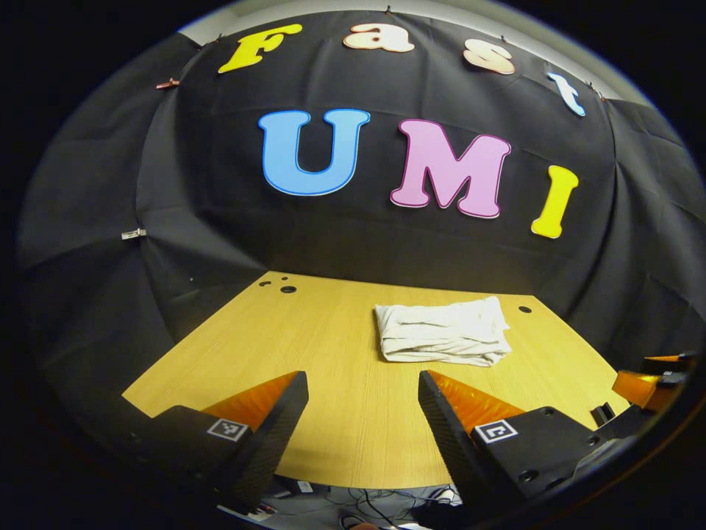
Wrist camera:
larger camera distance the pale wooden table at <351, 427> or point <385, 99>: point <385, 99>
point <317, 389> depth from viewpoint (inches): 15
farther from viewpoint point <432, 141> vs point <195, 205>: point <195, 205>
